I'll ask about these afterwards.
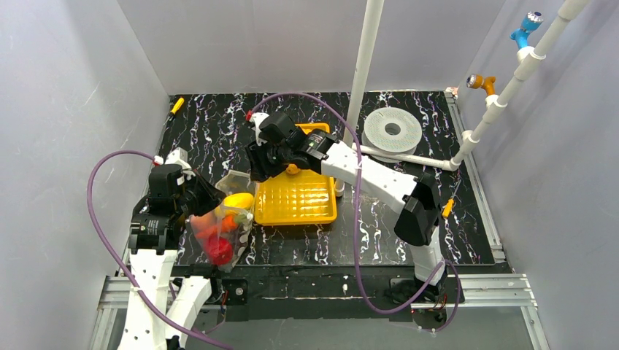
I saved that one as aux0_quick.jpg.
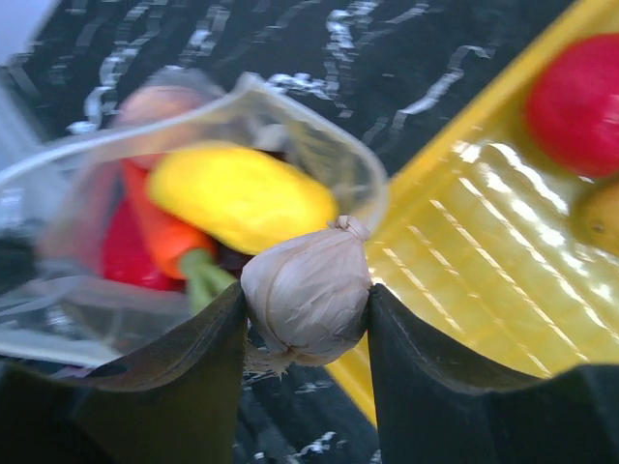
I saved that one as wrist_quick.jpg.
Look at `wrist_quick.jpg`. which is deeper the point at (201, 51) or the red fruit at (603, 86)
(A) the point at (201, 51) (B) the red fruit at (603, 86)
A
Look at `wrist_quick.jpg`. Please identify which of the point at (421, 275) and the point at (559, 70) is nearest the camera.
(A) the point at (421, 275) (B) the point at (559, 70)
B
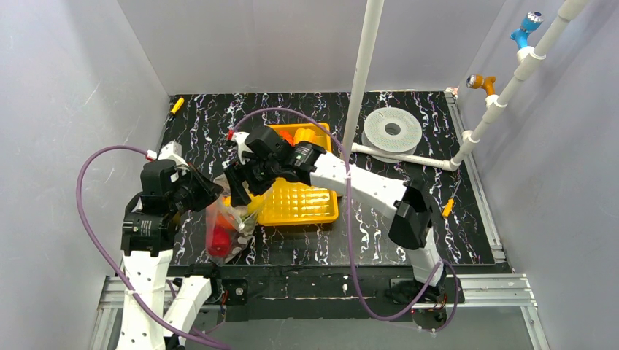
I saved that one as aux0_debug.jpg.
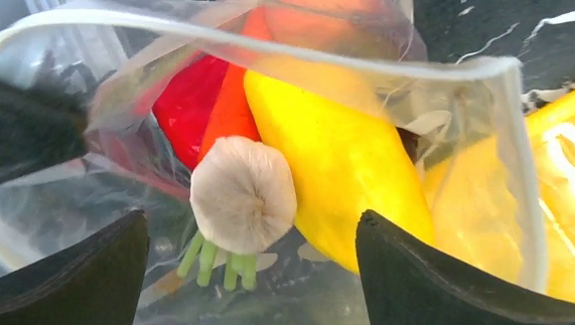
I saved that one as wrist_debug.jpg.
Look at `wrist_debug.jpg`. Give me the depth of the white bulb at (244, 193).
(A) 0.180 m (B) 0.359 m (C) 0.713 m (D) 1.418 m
A
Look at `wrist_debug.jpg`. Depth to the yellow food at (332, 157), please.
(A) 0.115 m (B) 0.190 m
B
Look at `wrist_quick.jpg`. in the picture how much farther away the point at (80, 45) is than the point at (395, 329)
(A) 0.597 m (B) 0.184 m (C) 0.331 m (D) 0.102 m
C
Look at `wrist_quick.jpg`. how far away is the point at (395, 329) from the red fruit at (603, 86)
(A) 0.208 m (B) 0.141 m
A
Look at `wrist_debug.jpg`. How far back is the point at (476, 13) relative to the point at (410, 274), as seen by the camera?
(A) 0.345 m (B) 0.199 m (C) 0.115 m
B
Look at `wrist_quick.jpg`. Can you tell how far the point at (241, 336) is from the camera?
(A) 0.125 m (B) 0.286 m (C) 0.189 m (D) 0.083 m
A
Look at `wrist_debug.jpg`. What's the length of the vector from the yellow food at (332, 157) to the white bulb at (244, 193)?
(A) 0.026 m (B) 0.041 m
B
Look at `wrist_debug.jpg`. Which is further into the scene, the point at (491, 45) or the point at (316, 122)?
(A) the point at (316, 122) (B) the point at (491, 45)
B
